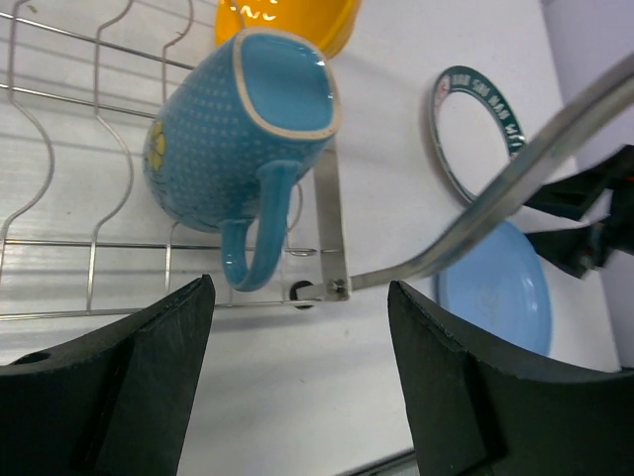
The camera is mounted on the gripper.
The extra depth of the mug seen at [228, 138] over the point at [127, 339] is 0.073 meters.
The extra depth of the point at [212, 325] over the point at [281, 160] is 0.115 meters.
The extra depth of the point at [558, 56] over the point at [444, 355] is 0.674 meters.
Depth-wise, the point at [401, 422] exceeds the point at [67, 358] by 0.278 meters.
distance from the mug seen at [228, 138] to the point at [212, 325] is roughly 0.162 meters
